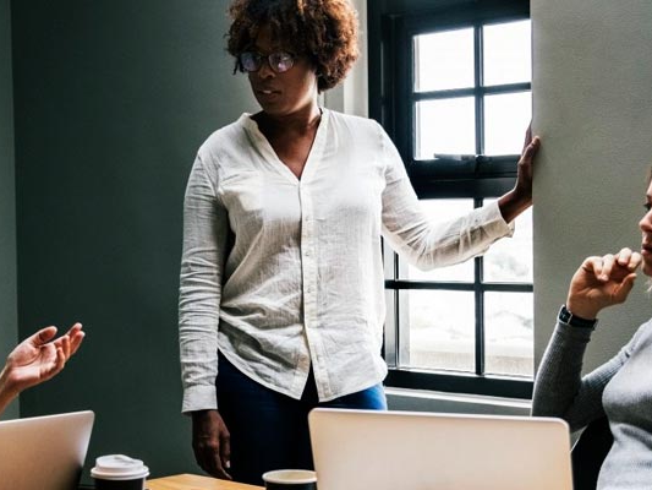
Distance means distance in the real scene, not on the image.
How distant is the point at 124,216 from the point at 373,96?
1.05 m

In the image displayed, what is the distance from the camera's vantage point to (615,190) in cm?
226

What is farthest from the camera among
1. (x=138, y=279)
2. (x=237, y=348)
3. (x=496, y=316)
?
(x=138, y=279)

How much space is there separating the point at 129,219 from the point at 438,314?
119cm

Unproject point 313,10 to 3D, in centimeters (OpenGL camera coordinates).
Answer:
(-3, 54, -238)

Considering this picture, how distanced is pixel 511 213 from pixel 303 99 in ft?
1.81

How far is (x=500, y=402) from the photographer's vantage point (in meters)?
3.00

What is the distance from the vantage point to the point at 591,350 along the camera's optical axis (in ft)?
7.58

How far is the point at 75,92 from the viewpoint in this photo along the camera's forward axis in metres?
3.85

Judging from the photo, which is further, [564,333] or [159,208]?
[159,208]

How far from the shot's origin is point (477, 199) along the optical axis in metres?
3.08

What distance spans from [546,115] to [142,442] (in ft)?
6.56

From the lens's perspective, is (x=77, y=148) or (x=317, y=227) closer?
(x=317, y=227)

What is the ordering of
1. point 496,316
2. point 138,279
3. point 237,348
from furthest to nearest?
point 138,279
point 496,316
point 237,348

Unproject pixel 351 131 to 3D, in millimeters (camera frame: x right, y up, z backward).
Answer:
(60, 270, -2475)

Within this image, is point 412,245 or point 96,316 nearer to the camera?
point 412,245

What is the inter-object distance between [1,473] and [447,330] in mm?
1884

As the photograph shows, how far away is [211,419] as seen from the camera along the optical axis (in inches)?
91.3

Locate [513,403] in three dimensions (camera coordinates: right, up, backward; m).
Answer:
(0.53, -0.45, -2.97)

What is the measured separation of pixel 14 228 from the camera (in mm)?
4144

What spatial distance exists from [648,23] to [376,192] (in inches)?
27.1

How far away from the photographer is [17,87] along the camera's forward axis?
4.11 meters

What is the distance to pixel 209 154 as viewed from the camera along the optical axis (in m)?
2.43
